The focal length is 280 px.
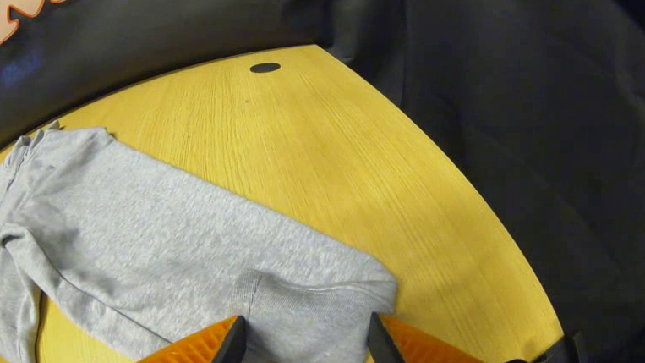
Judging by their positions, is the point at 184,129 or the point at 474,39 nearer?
the point at 184,129

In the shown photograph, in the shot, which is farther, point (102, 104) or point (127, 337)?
point (102, 104)

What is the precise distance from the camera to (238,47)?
507 mm

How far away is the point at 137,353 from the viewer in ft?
0.362

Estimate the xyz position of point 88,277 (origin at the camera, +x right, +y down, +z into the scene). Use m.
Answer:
(-0.190, 0.083, 0.144)

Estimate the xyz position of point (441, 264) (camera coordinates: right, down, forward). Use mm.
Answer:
(89, 67, 177)

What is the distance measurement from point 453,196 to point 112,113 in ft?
1.699

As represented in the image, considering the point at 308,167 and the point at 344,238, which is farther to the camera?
the point at 308,167

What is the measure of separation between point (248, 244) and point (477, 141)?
0.586m

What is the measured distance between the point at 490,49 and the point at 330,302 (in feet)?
1.901

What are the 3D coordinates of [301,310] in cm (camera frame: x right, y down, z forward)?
(-1.2, 8.6, 14.3)

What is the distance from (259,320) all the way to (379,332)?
7.1cm

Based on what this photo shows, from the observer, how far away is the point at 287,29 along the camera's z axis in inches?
20.41

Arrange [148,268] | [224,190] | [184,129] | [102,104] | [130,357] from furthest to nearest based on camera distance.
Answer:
[102,104]
[184,129]
[224,190]
[148,268]
[130,357]

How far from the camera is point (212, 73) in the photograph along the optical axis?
434mm

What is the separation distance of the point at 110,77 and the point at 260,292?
0.605m

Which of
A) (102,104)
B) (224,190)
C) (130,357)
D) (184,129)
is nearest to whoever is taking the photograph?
(130,357)

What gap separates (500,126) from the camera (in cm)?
47.9

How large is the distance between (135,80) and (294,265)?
57.4 cm

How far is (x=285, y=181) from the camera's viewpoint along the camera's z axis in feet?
0.781

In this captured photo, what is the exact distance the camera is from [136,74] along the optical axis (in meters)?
0.440

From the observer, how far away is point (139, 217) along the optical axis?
0.202 m

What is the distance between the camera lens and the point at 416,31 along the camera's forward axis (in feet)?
1.851
